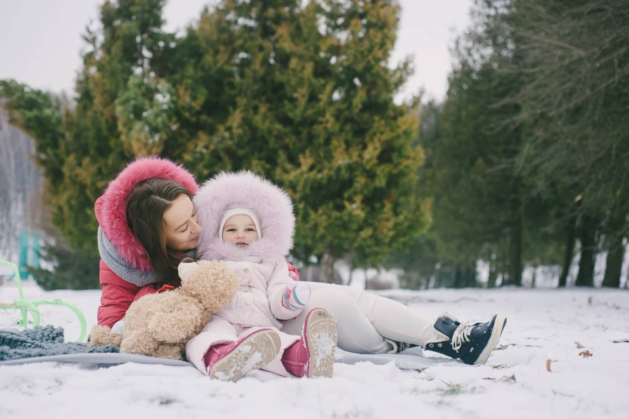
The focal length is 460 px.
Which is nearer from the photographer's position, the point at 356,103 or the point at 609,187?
the point at 609,187

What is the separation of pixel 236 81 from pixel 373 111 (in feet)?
9.38

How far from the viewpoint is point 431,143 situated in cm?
1540

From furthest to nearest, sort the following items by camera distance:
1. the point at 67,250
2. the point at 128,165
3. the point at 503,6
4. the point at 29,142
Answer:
the point at 29,142 > the point at 67,250 > the point at 503,6 > the point at 128,165

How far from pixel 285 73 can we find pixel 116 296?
7.28 meters

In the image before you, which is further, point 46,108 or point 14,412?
point 46,108

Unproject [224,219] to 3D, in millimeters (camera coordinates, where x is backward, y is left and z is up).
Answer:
(-2820, 546, -62)

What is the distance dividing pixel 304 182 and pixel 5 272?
5517mm

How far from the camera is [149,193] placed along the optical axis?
2.77 meters

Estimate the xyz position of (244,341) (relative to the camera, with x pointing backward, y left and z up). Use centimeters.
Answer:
(-199, 30, -57)

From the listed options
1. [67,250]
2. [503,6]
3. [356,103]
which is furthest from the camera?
[67,250]

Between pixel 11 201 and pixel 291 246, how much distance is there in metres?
22.7

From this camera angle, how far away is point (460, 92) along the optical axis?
12.9m

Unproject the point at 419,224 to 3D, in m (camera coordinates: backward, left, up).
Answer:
(-9.36, -2.13, -0.31)

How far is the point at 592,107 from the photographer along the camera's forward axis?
680 centimetres

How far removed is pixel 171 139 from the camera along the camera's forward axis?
9.56 m

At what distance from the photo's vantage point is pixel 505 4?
12109 mm

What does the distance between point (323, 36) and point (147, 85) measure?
373 cm

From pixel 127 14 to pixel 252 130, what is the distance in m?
4.07

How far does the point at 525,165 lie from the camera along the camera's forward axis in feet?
31.7

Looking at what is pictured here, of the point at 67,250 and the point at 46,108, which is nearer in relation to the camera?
the point at 46,108

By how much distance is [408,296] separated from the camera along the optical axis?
34.2ft

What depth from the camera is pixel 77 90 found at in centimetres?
1073
